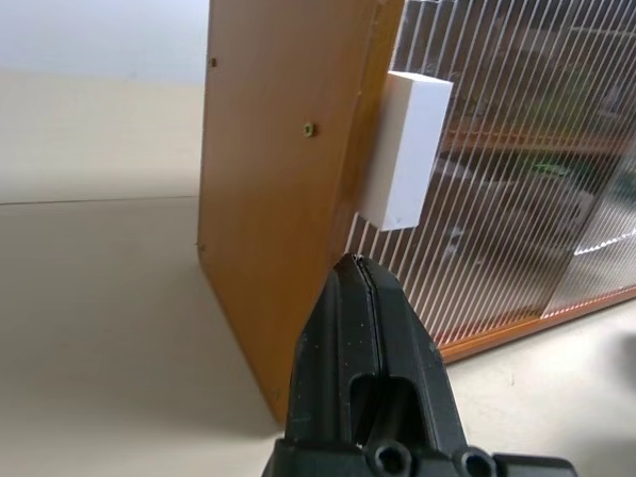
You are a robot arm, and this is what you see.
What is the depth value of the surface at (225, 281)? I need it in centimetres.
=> about 20.4cm
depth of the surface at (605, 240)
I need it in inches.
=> about 9.1in
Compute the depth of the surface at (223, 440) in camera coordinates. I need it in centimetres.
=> about 17.3cm
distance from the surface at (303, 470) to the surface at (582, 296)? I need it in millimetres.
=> about 259mm
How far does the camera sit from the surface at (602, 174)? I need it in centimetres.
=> about 19.7cm
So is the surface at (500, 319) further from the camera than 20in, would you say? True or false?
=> false
